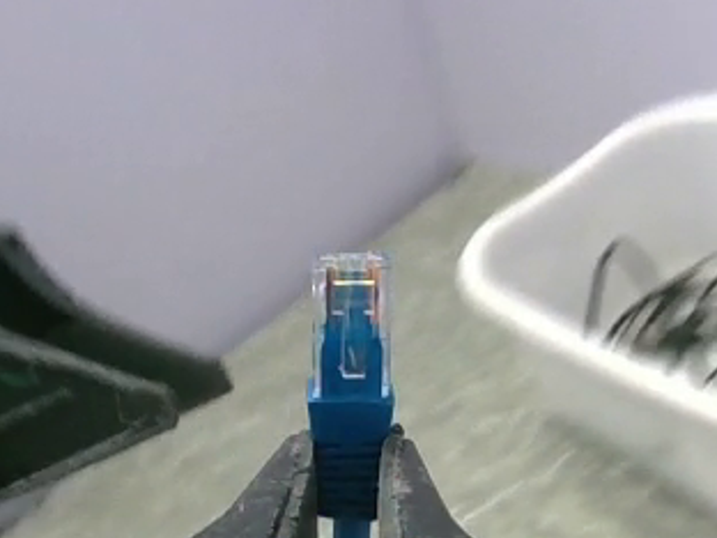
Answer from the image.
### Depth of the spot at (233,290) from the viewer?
99.1 centimetres.

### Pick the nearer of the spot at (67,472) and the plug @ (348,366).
The plug @ (348,366).

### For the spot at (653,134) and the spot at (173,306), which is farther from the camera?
The spot at (173,306).

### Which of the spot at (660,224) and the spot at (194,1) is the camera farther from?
The spot at (194,1).

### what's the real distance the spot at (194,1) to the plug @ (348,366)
81.9 centimetres.

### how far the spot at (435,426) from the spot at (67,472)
47.6 centimetres.

